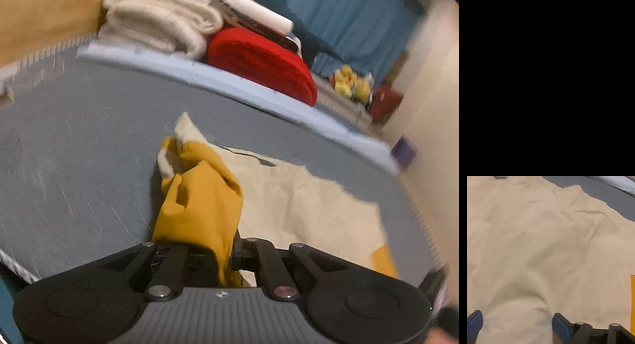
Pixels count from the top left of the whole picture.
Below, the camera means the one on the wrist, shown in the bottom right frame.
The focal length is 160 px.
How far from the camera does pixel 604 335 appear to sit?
82 mm

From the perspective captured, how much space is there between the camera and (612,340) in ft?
0.234

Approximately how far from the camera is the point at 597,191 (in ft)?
1.831

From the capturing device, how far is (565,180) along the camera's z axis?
547 millimetres

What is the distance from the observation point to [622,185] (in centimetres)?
69.4

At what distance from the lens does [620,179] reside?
0.739 meters

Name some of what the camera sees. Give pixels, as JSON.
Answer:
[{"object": "large cream shirt", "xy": [511, 238]}]

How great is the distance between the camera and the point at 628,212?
51.6 cm
